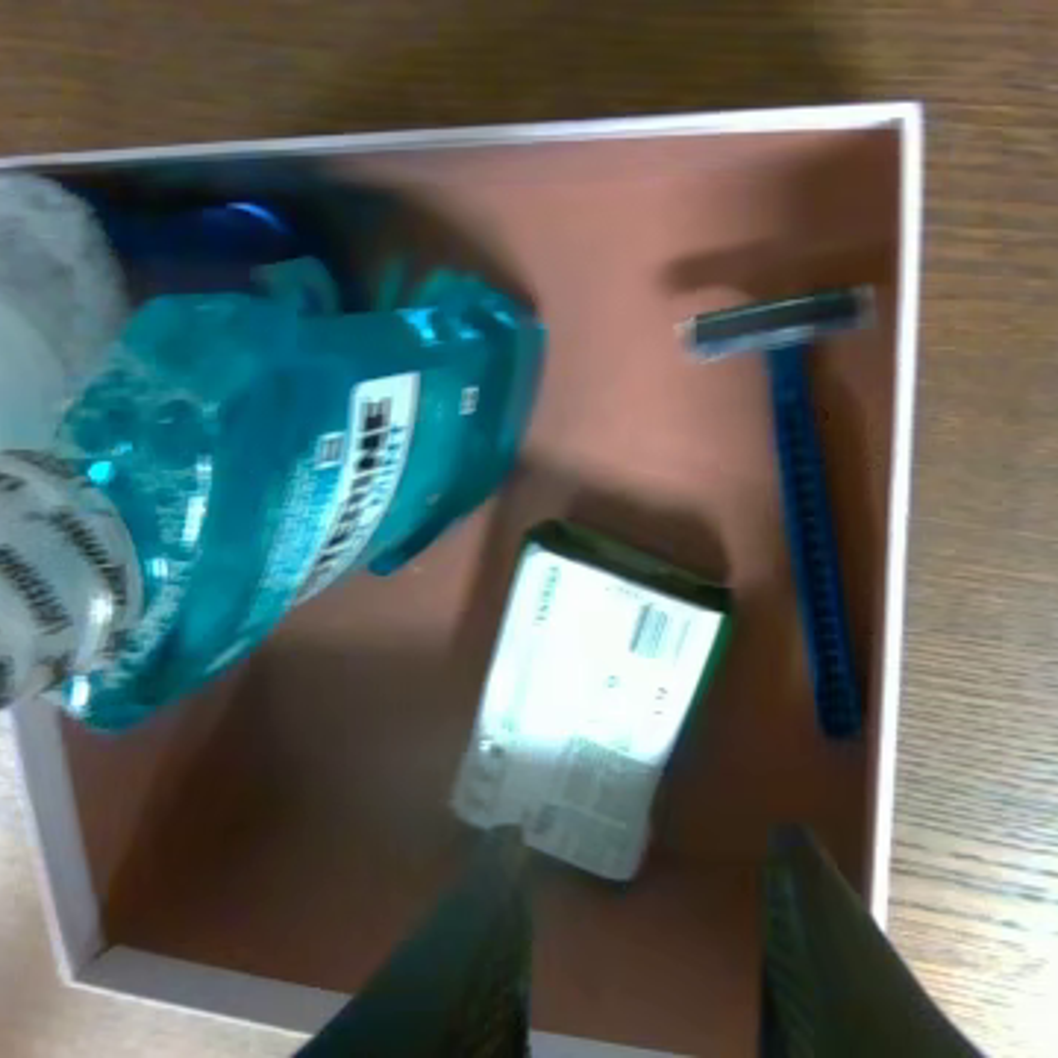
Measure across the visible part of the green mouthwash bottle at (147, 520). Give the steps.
True span ≈ 4.9 cm
Edges: (80, 394), (226, 666)
Span in the image = √((226 − 80)² + (666 − 394)²) = 309 px
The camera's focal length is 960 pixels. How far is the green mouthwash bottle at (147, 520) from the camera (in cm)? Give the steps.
Depth = focal length × true span / span in the image = 960 × 4.9 / 309 = 15.2 cm
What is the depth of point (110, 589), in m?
0.12
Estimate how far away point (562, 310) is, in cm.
25.3
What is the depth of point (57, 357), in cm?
16.2
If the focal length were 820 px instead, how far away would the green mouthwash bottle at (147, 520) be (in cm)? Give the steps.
Depth = focal length × true span / span in the image = 820 × 4.9 / 309 = 13.0 cm
